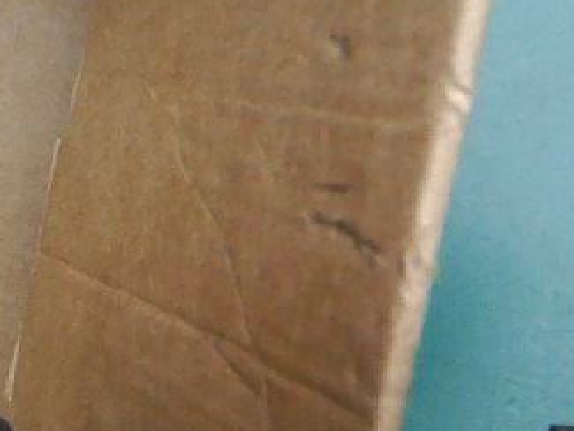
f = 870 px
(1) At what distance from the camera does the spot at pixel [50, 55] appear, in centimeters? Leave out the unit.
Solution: 19.6
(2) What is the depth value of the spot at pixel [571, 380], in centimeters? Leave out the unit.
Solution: 20.5
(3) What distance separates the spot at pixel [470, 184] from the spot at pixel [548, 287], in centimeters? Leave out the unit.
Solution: 3.0
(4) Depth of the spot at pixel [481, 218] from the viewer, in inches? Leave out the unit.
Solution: 8.0
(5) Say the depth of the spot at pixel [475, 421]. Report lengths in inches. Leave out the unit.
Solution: 8.2
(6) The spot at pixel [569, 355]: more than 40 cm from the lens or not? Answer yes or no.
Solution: No.
